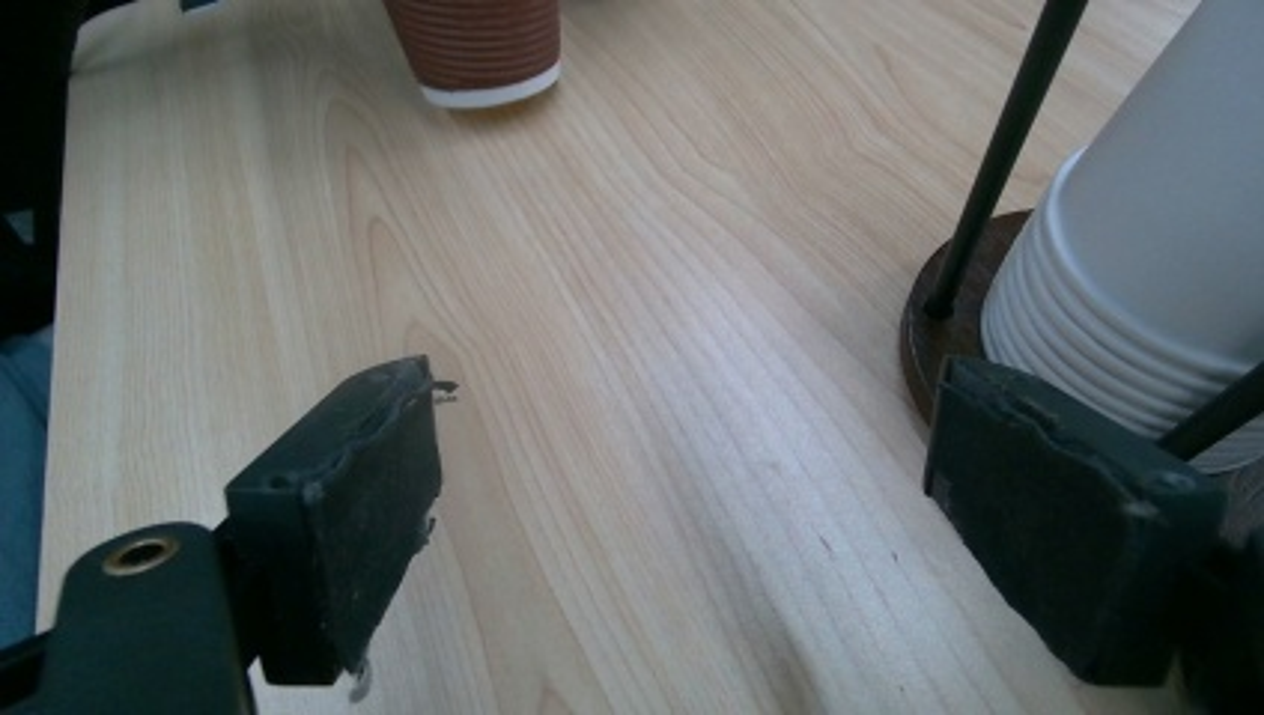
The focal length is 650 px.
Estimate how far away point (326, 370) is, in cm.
21.9
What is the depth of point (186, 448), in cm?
20.9
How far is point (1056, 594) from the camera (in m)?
0.07
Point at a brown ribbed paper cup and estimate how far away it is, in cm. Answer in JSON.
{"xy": [481, 43], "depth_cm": 24.5}
